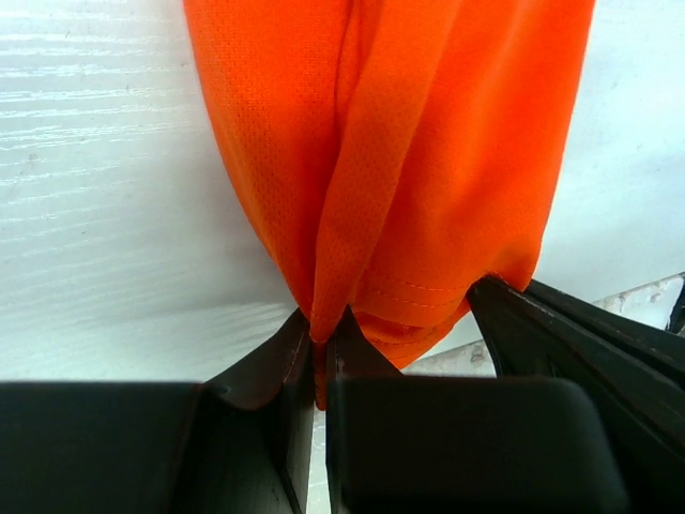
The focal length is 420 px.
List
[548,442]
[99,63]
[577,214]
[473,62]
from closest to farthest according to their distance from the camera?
[548,442]
[99,63]
[473,62]
[577,214]

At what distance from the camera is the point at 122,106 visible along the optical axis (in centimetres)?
10.6

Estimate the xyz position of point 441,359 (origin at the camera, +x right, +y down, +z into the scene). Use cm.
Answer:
(5.0, 4.6, 20.1)

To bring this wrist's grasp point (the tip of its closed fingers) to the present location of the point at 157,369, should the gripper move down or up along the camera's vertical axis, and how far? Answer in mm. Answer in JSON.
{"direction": "down", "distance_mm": 19}

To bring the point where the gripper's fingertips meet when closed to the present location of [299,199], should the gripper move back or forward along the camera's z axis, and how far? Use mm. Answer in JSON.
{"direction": "back", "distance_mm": 34}

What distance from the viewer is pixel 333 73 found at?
114 mm

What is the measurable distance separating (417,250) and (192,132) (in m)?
0.07

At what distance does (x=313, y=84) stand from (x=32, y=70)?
66 millimetres

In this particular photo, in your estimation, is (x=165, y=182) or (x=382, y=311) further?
(x=382, y=311)

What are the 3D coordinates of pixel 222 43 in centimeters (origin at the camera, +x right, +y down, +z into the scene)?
(-2.8, -5.3, 10.1)

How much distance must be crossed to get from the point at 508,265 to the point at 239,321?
0.09 metres

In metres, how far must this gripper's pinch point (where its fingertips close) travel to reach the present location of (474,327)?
0.09

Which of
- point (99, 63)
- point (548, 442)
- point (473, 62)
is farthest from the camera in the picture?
point (473, 62)

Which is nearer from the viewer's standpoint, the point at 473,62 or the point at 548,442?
the point at 548,442

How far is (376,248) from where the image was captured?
0.13m

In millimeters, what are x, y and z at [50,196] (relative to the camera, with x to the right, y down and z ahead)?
(-74, -17, 107)

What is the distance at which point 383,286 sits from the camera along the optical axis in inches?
5.30

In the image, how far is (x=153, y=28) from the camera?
0.10 metres

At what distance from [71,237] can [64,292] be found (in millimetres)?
17

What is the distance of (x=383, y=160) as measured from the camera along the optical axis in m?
0.11

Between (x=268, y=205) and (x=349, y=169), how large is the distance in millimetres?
24

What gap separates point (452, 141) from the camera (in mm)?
124

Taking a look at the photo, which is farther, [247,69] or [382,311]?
[382,311]

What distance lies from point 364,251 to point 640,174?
7.01 inches

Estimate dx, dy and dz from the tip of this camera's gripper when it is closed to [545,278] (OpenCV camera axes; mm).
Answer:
(110, -9, 61)

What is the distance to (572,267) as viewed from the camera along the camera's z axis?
0.707 feet

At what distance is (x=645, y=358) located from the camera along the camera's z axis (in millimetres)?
108
